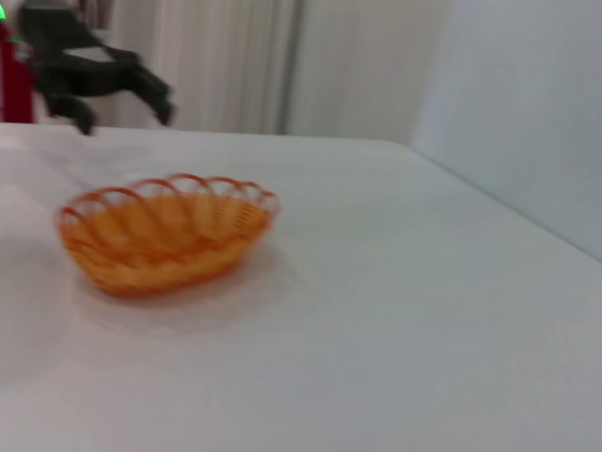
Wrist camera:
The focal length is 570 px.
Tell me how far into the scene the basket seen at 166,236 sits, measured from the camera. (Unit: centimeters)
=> I'd estimate 46.2 cm.
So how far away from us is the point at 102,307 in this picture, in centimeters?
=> Roughly 37.0 cm from the viewpoint.
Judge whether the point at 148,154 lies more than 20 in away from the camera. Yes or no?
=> yes
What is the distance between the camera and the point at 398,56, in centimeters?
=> About 108.1 cm.
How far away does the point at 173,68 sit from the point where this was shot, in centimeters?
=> The point at 173,68 sits about 166.7 cm away.
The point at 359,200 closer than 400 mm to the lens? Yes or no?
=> no
